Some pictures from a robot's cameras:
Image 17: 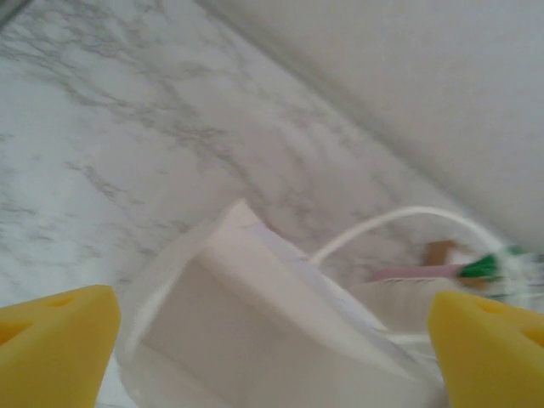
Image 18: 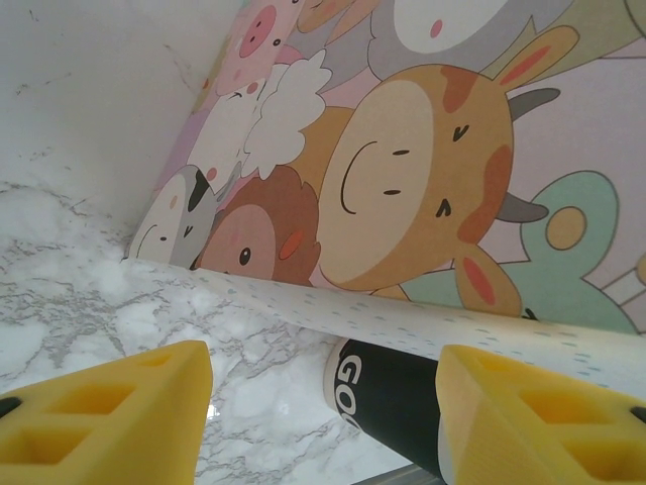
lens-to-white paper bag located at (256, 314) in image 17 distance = 18.2 inches.
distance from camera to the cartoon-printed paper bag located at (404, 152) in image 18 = 3.6 inches.
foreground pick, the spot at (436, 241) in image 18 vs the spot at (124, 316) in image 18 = The spot at (436, 241) in image 18.
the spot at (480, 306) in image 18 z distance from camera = 2.7 inches.
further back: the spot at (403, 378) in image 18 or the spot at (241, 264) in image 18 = The spot at (403, 378) in image 18.
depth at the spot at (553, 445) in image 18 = 2.2 inches.
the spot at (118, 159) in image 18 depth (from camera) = 6.7 inches.
